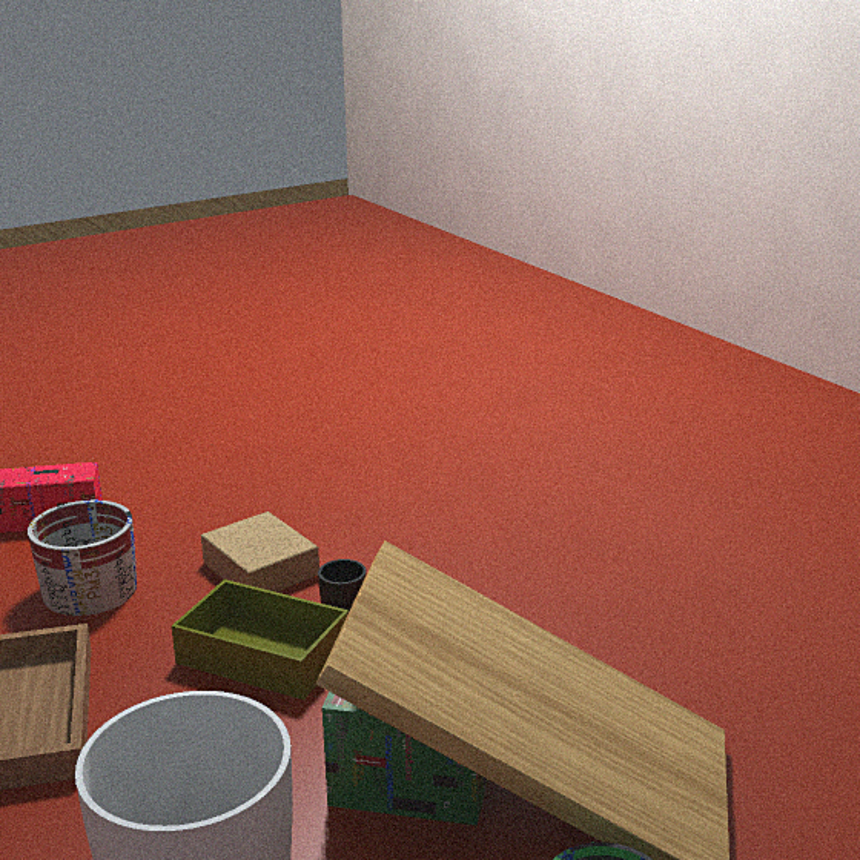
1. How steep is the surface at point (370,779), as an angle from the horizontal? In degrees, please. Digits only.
90
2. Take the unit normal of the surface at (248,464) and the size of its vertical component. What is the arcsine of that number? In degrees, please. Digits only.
90
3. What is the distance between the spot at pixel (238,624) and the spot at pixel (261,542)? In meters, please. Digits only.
0.074
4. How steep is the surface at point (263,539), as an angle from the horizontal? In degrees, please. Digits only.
0
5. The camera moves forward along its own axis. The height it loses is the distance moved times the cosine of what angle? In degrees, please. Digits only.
66
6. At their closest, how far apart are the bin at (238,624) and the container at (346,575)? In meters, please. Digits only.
0.025
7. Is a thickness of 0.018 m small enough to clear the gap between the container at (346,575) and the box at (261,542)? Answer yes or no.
Yes
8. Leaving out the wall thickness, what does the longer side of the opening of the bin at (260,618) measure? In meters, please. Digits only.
0.089
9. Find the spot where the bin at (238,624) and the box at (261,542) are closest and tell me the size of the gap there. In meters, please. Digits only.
0.020
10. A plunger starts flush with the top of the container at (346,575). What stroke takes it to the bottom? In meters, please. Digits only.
0.025
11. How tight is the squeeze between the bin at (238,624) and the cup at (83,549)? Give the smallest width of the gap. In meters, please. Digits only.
0.072
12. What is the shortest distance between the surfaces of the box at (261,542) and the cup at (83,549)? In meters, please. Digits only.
0.048
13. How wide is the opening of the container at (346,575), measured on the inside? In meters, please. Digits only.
0.029
